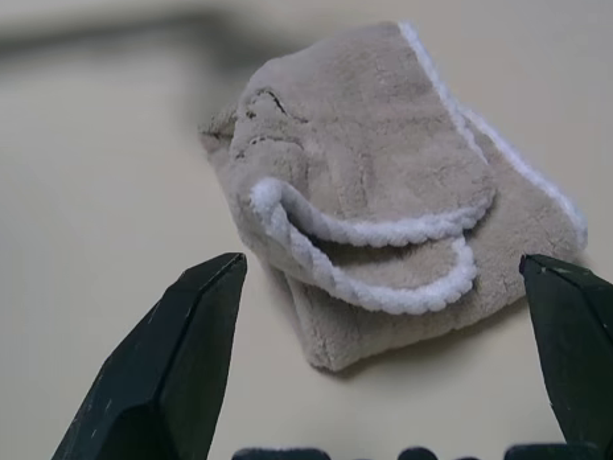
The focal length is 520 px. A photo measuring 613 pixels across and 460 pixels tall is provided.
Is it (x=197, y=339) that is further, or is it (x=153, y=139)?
(x=153, y=139)

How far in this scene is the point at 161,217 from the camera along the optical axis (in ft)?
0.842

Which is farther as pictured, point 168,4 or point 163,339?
point 168,4

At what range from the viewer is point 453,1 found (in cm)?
43.2

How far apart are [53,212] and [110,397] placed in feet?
0.686

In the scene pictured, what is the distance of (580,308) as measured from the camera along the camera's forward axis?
0.307ft

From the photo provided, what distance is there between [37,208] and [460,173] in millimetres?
206

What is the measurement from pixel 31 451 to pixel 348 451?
110 mm

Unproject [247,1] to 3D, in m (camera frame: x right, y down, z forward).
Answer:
(-0.048, -0.186, 0.425)

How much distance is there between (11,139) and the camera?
300mm

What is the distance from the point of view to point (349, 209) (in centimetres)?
21.1

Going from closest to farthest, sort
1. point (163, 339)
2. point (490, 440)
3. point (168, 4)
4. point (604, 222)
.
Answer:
point (163, 339)
point (490, 440)
point (604, 222)
point (168, 4)

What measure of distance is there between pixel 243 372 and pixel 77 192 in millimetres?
138

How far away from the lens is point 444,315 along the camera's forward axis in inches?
7.90

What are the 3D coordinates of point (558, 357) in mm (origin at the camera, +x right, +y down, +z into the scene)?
(50, 26, 101)

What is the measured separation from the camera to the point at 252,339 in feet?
0.690

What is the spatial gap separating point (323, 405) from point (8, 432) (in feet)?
0.367

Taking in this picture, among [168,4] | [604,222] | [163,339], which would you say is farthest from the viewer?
[168,4]

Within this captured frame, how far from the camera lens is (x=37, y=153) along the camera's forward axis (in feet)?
0.954

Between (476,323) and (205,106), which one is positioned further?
(205,106)

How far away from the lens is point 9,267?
236 mm

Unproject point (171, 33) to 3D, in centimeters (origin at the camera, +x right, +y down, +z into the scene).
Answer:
(-10.0, -14.5, 38.6)

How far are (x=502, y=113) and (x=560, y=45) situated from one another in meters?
0.115
